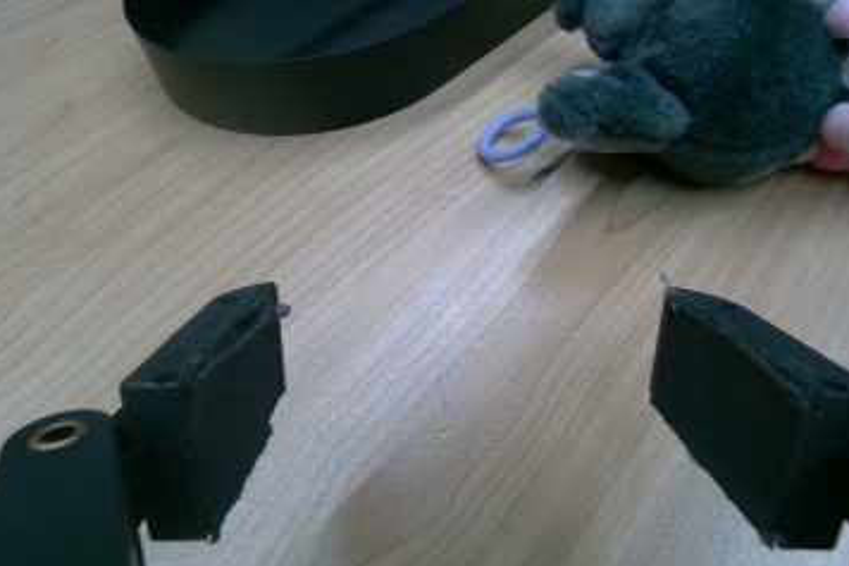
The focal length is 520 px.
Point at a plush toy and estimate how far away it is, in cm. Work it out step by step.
Pixel: (716, 89)
Edge pixels: (544, 91), (847, 91)
Size in pixels = 847 - 544 = 303 px
Real size ~ 8.4 cm
Distance = focal length * real size / size in pixels = 520 * 8.4 / 303 = 14.4 cm
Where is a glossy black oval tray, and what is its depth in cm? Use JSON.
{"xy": [292, 65], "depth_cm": 18.2}
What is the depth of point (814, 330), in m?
0.14
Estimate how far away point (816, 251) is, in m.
0.15
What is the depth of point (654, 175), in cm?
17.6
